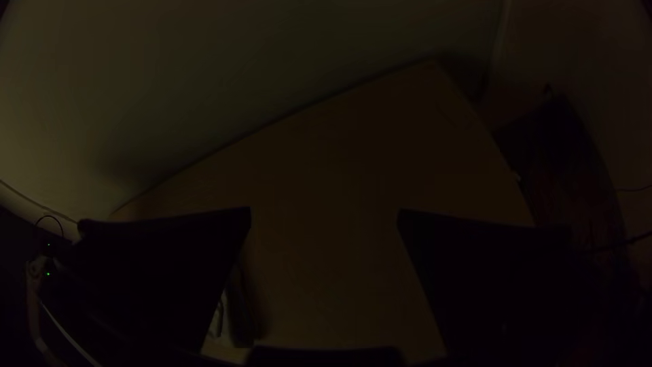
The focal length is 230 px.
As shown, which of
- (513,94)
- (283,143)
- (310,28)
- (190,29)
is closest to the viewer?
(190,29)

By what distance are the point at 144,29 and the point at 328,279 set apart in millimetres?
474

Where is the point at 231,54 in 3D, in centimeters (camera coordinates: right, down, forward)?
(-15.3, -16.6, 33.7)

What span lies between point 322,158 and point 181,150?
35.0cm

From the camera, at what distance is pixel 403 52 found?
1.435 ft

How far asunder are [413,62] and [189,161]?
0.59 meters

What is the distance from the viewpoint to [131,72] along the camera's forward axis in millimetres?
278

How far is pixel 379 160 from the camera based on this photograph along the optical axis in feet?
1.22

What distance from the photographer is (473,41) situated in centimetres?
44.6

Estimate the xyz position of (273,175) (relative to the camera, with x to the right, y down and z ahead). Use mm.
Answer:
(-94, 38, 421)

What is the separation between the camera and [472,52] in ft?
1.58

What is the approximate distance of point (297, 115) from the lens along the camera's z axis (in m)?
0.46

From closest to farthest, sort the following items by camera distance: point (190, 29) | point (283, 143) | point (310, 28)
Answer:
point (190, 29) < point (310, 28) < point (283, 143)

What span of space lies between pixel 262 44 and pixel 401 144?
28.0 cm

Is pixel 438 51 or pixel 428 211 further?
pixel 438 51

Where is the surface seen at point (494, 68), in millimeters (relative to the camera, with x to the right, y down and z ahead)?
(518, -265, 536)

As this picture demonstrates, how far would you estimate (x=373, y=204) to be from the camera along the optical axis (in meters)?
0.34

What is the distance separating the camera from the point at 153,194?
0.53m

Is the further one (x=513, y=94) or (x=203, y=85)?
(x=513, y=94)

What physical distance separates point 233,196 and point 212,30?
12.07 inches

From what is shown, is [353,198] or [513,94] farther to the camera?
[513,94]

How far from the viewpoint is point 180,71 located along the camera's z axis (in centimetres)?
32.4

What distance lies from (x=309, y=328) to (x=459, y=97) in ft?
1.53
